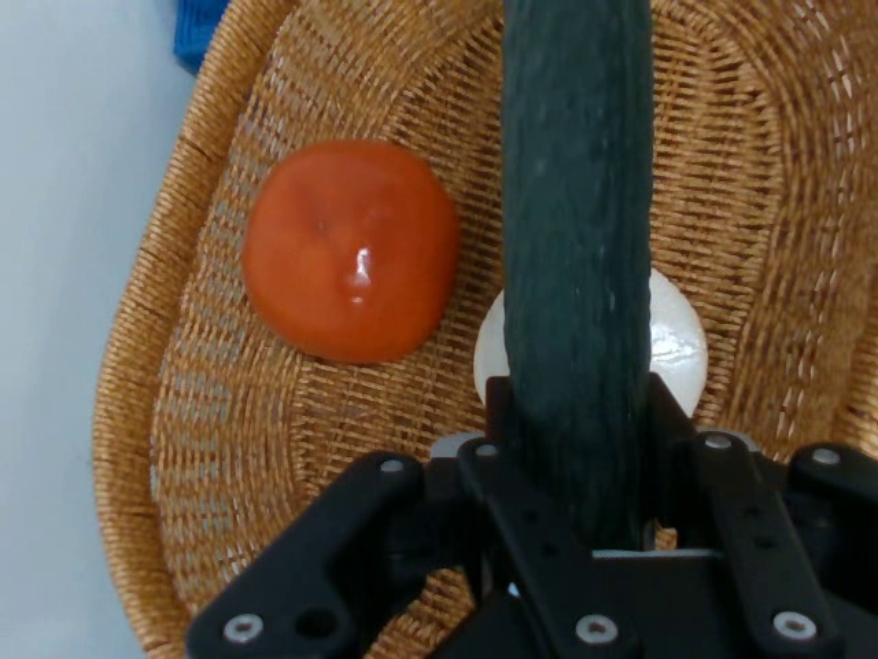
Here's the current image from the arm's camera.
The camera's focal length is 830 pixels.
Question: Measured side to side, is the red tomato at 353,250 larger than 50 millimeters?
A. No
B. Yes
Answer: B

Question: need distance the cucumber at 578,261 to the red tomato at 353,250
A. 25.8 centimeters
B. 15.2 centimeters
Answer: B

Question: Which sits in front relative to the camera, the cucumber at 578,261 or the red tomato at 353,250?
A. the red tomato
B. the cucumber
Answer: B

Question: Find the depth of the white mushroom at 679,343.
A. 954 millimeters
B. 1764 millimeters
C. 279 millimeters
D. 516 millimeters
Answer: C

